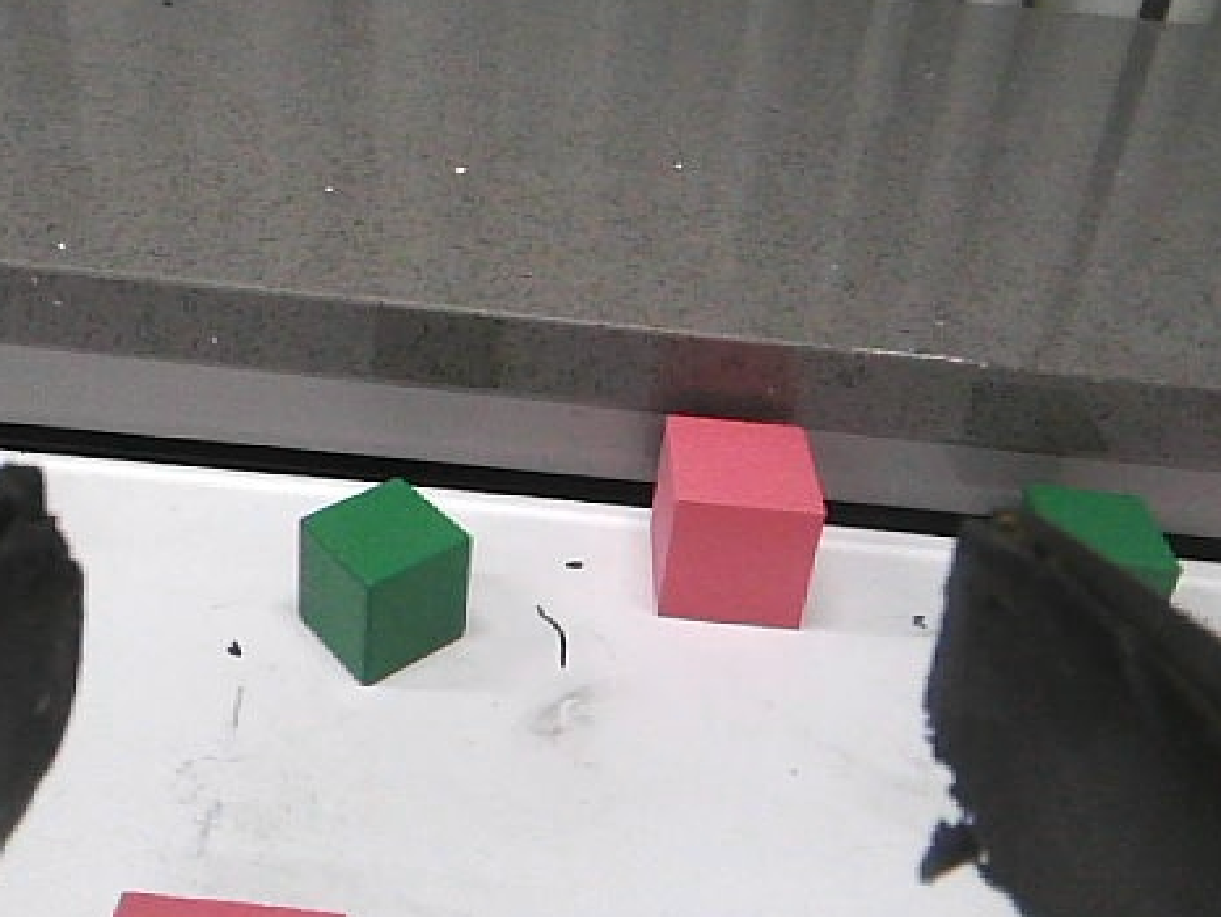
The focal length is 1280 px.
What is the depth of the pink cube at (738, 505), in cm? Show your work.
Actual span ≈ 8.0 cm
Edges: (728, 619), (747, 423)
Apparent span = √((747 − 728)² + (619 − 423)²) = 197 px
Distance = focal length × actual span ÷ apparent span = 1280 × 8.0 ÷ 197 = 52.0 cm
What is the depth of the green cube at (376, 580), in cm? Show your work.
Actual span ≈ 7.5 cm
Edges: (302, 619), (467, 533)
Apparent span = √((467 − 302)² + (619 − 533)²) = 186 px
Distance = focal length × actual span ÷ apparent span = 1280 × 7.5 ÷ 186 = 51.6 cm
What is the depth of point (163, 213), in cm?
60.4
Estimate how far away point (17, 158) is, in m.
0.642
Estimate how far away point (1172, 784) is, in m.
0.076
